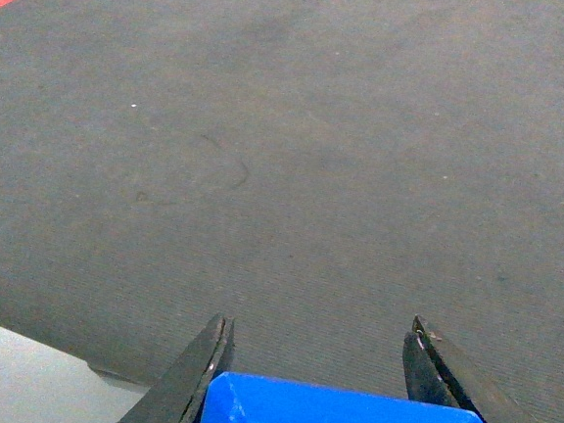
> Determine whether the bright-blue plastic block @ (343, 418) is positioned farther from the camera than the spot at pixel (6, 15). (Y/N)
N
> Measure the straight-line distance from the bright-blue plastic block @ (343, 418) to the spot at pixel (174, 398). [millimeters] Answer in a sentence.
From the bright-blue plastic block @ (343, 418) to the spot at pixel (174, 398) it is 31 millimetres.
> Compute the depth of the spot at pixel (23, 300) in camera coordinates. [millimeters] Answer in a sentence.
The distance between the lens and the spot at pixel (23, 300) is 316 millimetres.
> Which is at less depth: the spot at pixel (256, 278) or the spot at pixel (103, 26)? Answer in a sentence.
Between the spot at pixel (256, 278) and the spot at pixel (103, 26), the one closer to the camera is the spot at pixel (256, 278).
